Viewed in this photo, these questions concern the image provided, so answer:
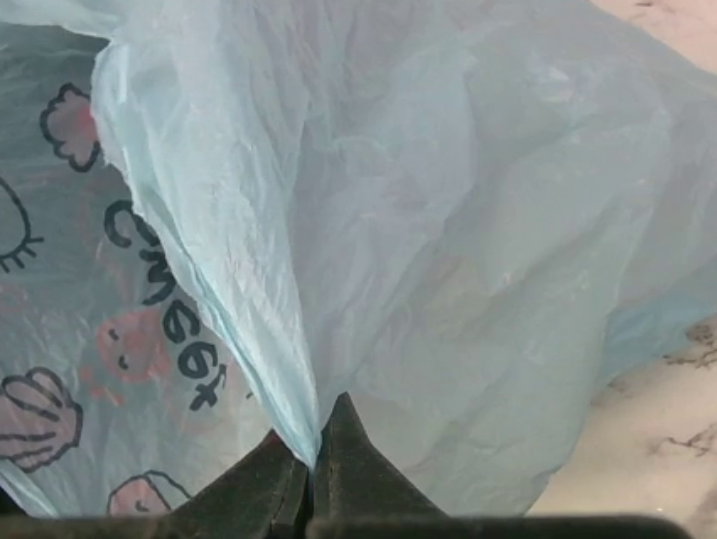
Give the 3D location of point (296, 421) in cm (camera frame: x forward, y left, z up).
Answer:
(10.8, 1.0, -2.5)

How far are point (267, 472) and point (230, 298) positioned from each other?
0.031 meters

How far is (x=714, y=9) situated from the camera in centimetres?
29.8

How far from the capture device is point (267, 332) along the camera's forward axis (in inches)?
4.23

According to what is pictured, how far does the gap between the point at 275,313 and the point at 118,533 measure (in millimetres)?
76

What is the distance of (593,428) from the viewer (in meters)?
0.306

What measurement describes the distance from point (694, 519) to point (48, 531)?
307mm

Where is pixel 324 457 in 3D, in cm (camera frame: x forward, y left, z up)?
(10.2, 0.5, -2.9)

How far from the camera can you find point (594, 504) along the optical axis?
30.1 cm

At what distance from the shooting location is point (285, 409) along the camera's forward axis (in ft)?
0.346

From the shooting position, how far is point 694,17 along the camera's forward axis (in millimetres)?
302

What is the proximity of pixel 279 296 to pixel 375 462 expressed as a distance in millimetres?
31

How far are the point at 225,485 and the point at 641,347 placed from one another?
0.234 m

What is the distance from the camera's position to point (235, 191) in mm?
119

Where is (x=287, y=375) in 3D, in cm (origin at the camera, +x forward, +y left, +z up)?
(10.5, 1.1, -1.7)

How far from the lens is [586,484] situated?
30.4 centimetres

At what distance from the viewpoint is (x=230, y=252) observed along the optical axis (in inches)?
4.52
